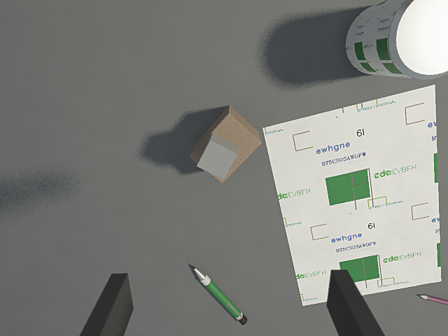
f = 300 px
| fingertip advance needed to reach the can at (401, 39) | 15.3 centimeters |
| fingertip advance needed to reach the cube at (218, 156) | 17.6 centimeters |
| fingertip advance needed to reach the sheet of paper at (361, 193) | 25.9 centimeters |
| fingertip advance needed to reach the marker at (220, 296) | 25.1 centimeters |
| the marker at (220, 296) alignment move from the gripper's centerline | 0.8 centimeters to the left; 24.6 centimeters down |
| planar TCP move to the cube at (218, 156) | 0.9 centimeters to the left; 0.6 centimeters up |
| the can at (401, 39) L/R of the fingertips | Right |
